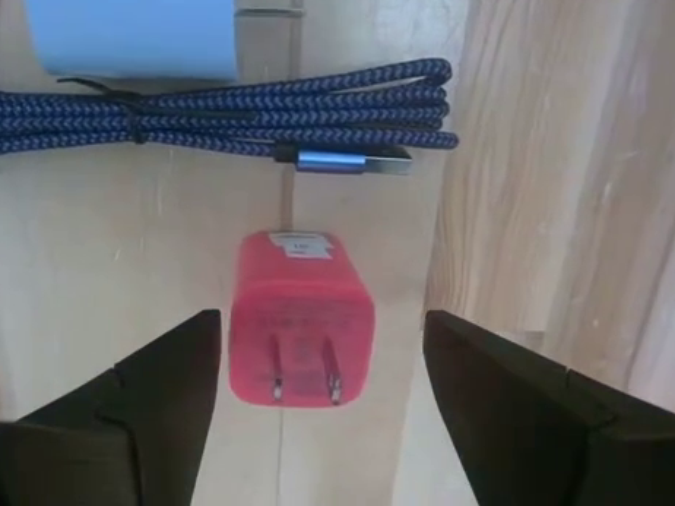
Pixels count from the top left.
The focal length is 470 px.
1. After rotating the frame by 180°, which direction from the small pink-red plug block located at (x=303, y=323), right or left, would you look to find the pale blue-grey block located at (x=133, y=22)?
right
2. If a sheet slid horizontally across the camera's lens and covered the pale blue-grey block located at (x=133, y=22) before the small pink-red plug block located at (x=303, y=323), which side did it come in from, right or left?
left
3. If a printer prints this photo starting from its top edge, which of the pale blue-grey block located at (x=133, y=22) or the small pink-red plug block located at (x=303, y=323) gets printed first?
the pale blue-grey block
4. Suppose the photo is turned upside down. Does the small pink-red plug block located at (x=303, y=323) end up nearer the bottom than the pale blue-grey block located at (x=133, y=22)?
no
